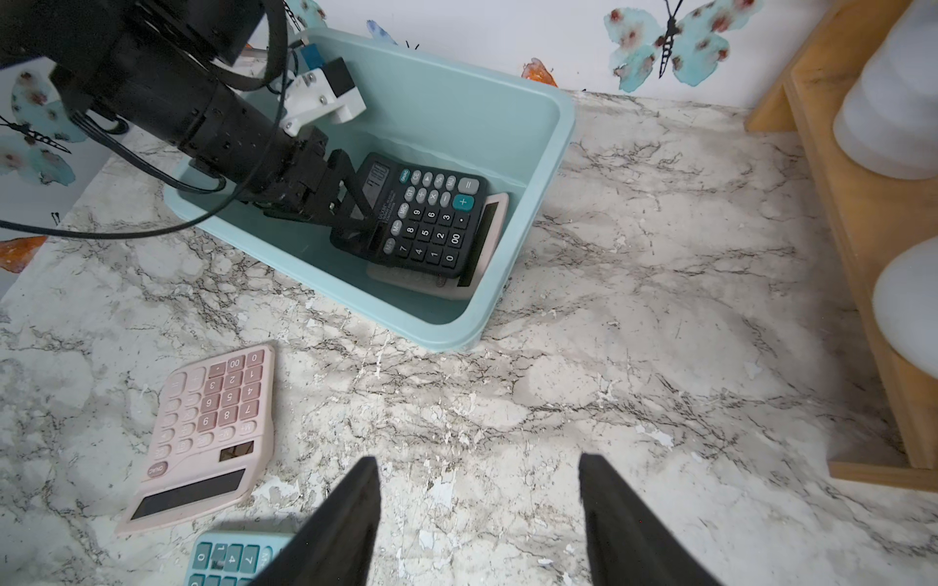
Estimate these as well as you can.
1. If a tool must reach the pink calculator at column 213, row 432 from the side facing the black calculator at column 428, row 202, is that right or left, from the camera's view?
right
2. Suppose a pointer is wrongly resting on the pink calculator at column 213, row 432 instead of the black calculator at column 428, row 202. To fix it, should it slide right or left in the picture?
right
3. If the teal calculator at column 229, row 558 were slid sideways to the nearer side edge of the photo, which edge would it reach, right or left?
left
